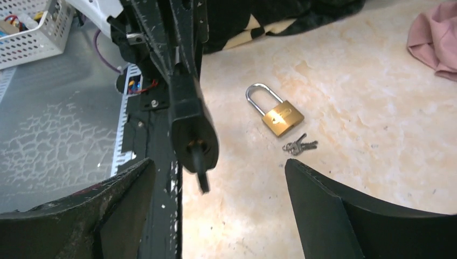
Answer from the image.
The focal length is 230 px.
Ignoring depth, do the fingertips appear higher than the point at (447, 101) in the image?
No.

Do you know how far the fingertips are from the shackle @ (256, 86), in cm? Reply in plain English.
The distance separating the shackle @ (256, 86) from the fingertips is 32.2 cm.

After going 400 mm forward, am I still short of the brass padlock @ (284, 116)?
no

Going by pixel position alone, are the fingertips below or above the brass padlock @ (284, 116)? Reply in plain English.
The fingertips appear below the brass padlock @ (284, 116) in the image.

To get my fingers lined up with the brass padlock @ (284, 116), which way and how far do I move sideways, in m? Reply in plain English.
To be in line with the brass padlock @ (284, 116), the fingertips should slide 0.098 m right.

